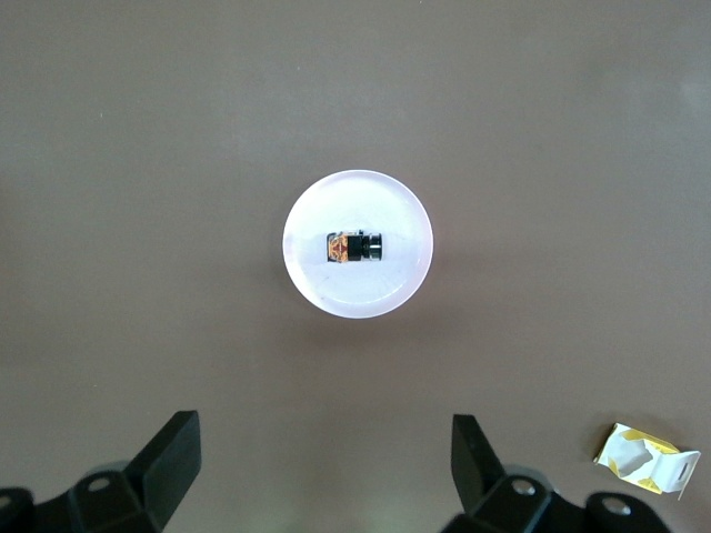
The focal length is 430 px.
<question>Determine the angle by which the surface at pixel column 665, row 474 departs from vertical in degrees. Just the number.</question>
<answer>86</answer>
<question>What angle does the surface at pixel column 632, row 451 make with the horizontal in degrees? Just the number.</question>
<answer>17</answer>
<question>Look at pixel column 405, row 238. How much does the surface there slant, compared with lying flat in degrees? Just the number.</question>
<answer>6</answer>
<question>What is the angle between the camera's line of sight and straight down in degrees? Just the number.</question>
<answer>11</answer>
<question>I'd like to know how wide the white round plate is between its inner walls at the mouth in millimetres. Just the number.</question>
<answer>174</answer>
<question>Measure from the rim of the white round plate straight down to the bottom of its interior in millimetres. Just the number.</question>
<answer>12</answer>
